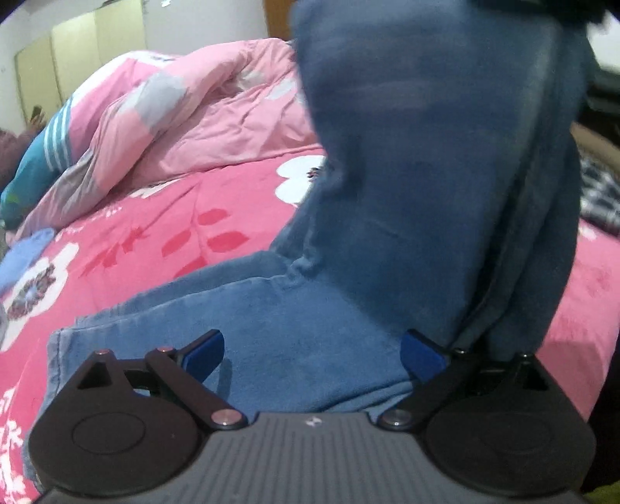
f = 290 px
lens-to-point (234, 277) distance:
8.7 in.
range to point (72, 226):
19.4 in.
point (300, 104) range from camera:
23.1 in.
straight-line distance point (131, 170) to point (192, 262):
19.0 in.
